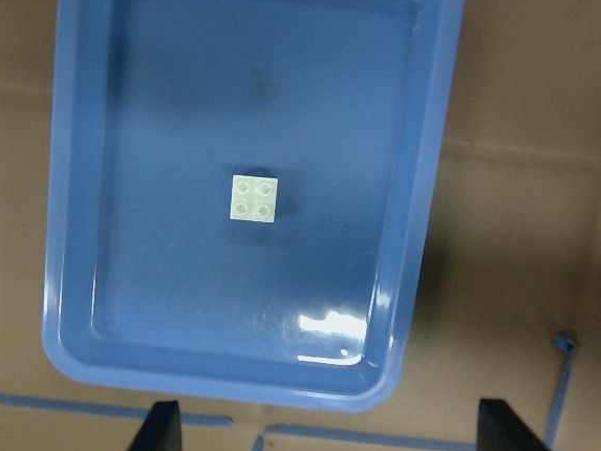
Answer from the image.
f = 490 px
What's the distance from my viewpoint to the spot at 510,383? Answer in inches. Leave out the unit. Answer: 15.5
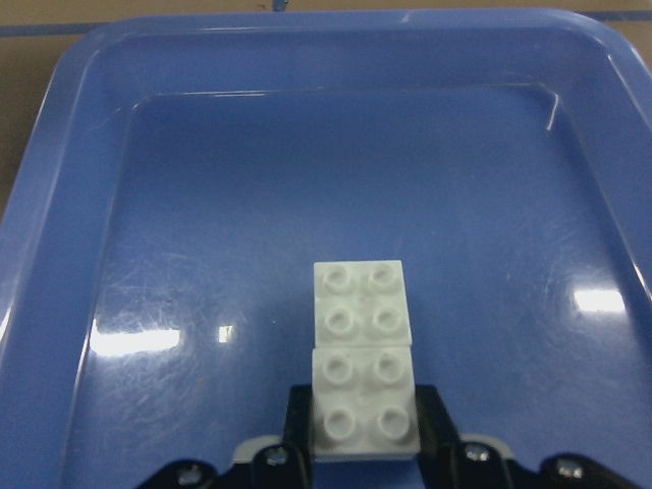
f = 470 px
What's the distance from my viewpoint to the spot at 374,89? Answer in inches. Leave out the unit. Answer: 9.7
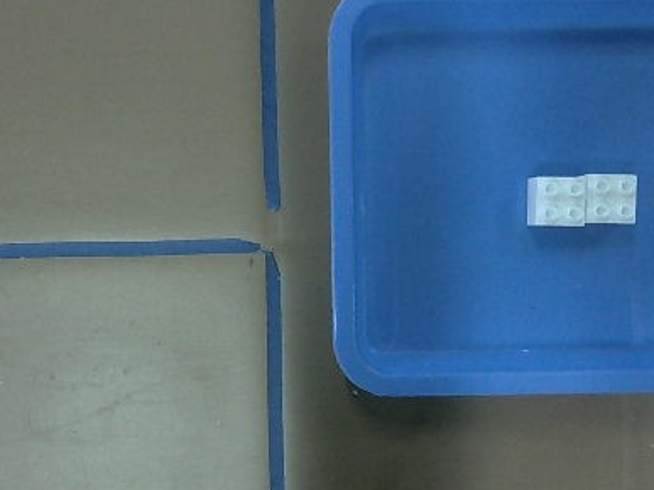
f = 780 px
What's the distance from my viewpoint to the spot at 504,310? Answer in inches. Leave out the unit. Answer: 21.3
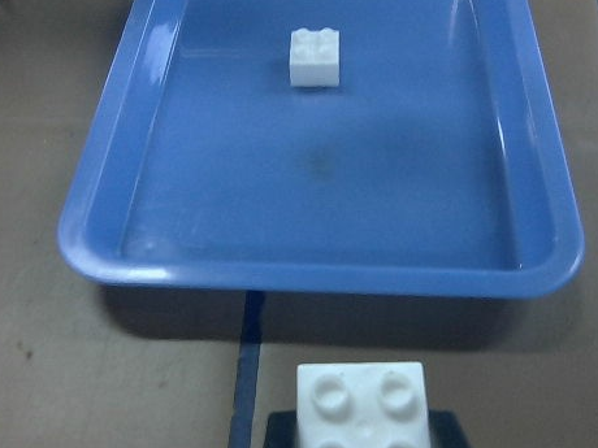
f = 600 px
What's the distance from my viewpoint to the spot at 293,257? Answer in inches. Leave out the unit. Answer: 12.9
